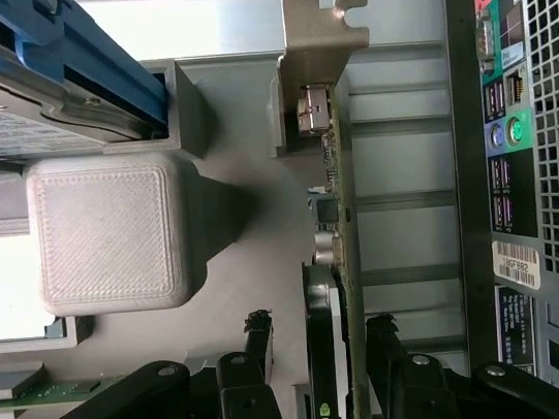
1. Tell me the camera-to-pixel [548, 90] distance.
148 mm
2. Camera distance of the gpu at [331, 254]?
139 mm
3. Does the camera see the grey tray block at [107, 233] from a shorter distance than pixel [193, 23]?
Yes
